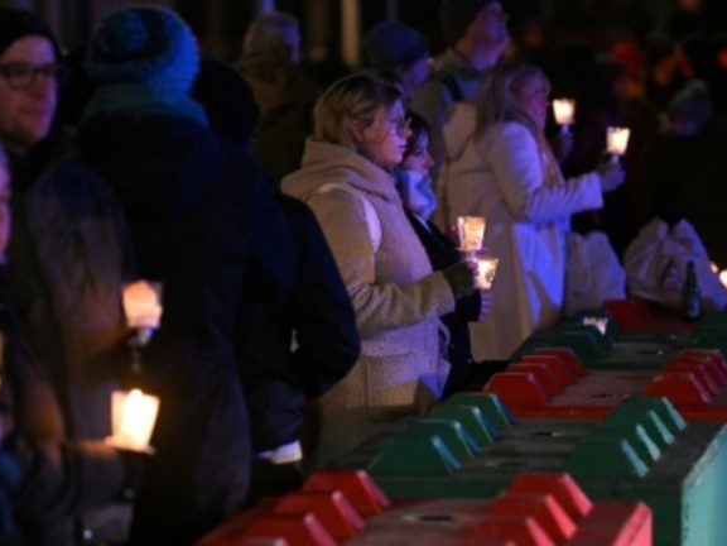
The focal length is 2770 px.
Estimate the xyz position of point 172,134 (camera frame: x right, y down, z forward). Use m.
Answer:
(-0.48, -0.35, 6.95)

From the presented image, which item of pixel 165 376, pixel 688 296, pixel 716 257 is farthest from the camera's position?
pixel 716 257

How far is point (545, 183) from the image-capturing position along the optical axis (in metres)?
12.6

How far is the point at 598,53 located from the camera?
18.5 m

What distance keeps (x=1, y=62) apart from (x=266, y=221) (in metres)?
0.92

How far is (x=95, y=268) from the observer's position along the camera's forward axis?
654cm

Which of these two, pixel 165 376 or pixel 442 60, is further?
pixel 442 60

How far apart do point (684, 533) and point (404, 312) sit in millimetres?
2082

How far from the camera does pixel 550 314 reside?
12900 mm

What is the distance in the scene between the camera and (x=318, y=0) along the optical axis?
5144 cm

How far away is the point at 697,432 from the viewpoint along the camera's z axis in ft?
27.2

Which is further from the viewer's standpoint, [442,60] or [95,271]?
[442,60]

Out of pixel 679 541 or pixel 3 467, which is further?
pixel 679 541

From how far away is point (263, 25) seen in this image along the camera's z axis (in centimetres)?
1300

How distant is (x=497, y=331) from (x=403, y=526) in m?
6.16

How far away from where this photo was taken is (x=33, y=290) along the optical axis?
256 inches

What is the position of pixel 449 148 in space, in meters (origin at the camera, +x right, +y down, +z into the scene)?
(0.40, -0.57, 12.81)

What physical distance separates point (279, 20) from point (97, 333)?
6.65m

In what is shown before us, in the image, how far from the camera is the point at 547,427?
8.50 m

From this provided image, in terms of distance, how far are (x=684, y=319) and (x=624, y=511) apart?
5431 mm

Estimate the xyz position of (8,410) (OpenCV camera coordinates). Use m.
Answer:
(-0.76, 0.29, 5.94)

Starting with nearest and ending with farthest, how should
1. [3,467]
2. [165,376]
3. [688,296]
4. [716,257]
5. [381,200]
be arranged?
1. [3,467]
2. [165,376]
3. [381,200]
4. [688,296]
5. [716,257]

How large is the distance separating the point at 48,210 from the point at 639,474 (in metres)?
1.92
